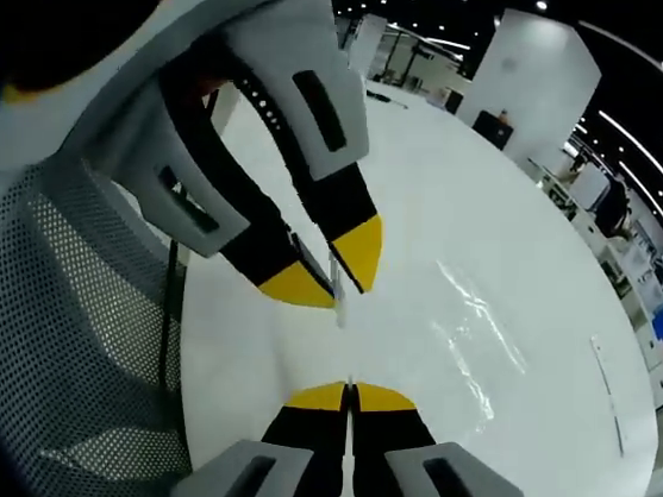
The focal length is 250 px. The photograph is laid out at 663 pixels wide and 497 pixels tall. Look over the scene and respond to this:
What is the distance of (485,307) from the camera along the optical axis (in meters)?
0.247

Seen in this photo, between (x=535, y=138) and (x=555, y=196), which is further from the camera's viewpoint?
(x=555, y=196)

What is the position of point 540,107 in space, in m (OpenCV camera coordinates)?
(1.651, -1.174, 1.242)

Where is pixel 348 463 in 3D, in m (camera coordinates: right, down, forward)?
(0.008, 0.138, 0.118)

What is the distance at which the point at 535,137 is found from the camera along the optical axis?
1.402m

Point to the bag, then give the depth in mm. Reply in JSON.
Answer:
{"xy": [473, 331], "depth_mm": 219}

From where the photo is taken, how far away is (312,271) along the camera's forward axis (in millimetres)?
112

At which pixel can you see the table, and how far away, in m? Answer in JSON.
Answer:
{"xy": [443, 194], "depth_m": 0.408}

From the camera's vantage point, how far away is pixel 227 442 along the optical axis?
0.114m

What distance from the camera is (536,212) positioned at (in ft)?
1.846

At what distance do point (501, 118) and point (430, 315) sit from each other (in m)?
2.188

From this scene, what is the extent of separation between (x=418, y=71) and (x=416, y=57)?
0.326m

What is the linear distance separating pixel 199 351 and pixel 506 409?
27.5cm

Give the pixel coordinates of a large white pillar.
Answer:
[538,69]

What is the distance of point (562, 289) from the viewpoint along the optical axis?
1.080ft

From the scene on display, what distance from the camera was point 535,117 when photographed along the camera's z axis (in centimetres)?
131.8

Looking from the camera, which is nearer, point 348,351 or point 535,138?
point 348,351

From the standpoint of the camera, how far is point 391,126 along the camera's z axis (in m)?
0.621

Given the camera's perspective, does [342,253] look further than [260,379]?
No

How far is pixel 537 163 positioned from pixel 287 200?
222.2 cm
